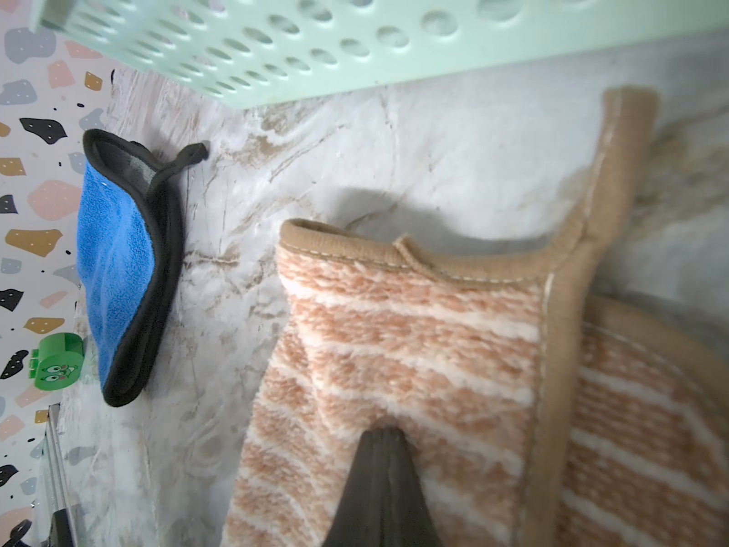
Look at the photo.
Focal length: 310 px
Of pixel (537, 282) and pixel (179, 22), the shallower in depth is pixel (537, 282).
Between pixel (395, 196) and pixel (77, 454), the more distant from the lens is pixel (77, 454).
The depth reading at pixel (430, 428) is 8.3 centimetres.
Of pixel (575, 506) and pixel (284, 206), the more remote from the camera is pixel (284, 206).
